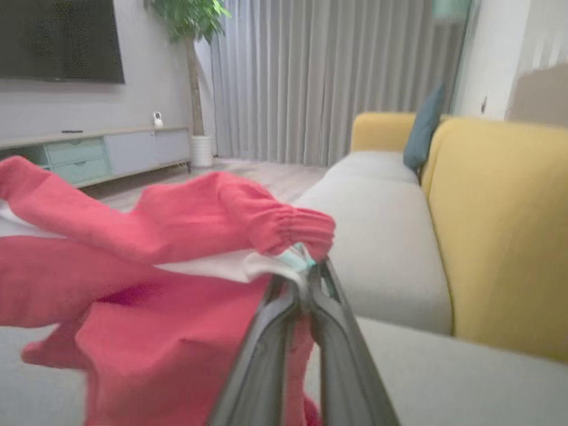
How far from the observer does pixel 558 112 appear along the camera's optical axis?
0.949 m

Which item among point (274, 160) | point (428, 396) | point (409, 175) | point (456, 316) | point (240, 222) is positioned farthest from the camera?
point (274, 160)

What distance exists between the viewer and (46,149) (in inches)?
78.42

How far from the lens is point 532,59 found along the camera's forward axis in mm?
1331

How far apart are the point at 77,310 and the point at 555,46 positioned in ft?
6.359

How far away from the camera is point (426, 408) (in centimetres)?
31.0

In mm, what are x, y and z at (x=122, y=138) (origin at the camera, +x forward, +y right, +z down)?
(2510, -1326, -608)

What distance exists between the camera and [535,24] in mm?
1308

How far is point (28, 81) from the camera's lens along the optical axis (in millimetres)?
2141

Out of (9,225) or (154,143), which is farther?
(154,143)

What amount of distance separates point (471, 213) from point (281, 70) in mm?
3607

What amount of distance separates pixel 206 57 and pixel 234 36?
437 millimetres

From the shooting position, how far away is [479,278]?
1.720 feet

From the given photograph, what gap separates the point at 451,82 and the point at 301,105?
1721 mm

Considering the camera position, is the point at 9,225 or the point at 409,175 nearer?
the point at 9,225

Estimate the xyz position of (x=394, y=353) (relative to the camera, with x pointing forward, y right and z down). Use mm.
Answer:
(397, 160, 203)

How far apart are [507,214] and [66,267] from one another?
1.932 feet

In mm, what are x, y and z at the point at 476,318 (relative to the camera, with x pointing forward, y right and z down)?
(526, 374, 204)

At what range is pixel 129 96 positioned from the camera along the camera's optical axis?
2946 mm

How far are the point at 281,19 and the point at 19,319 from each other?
412.5cm

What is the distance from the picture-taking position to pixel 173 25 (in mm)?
3209

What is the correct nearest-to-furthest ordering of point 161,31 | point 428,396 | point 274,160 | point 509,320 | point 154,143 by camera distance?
point 428,396 < point 509,320 < point 154,143 < point 161,31 < point 274,160

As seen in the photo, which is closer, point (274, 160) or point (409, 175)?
point (409, 175)
